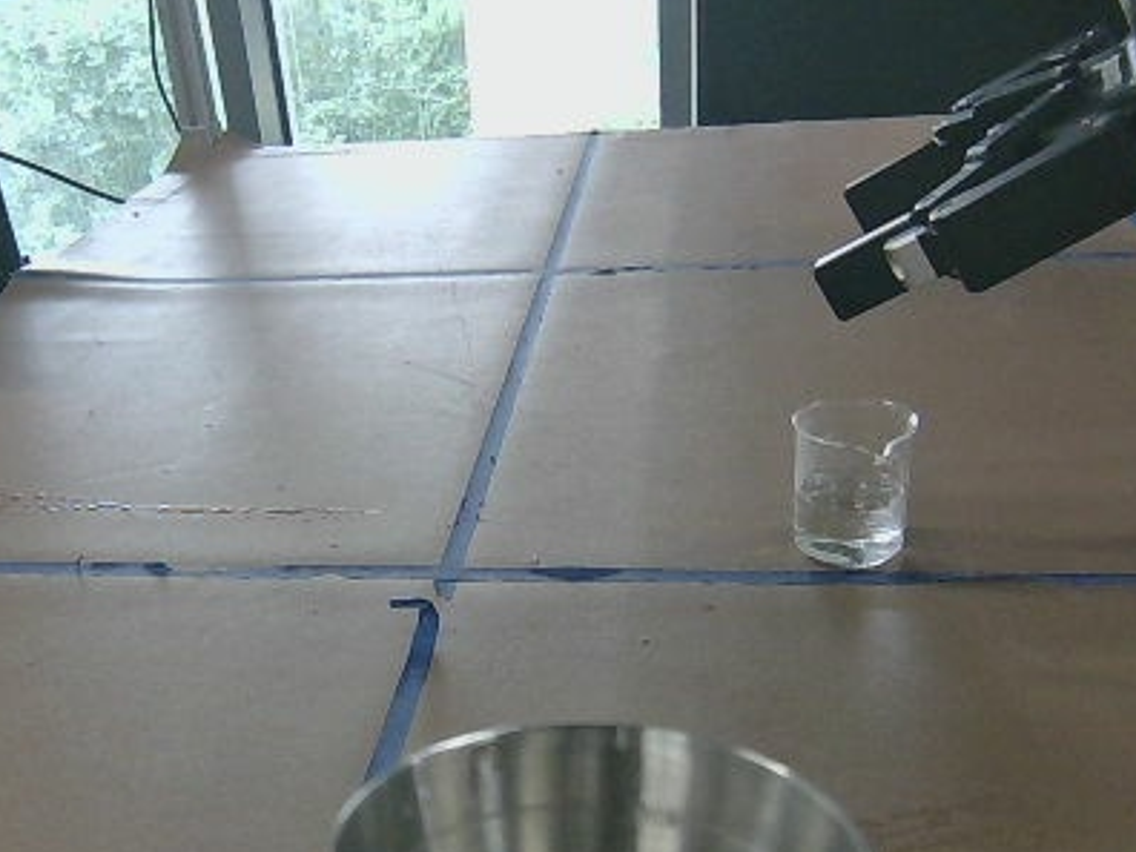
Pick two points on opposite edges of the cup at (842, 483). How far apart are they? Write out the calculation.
True size ≈ 4.5 cm
Opposite edges: (796, 483), (907, 483)
Size in pixels = 907 - 796 = 111 px
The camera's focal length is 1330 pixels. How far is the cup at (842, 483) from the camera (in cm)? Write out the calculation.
Distance from the camera = focal length · true size / size in pixels = 1330 · 4.5 / 111 = 53.9 cm
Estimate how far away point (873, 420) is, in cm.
56.6
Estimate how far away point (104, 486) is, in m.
0.69
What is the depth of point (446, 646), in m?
0.54
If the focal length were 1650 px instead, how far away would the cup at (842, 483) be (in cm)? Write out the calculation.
Distance from the camera = focal length · true size / size in pixels = 1650 · 4.5 / 111 = 66.9 cm
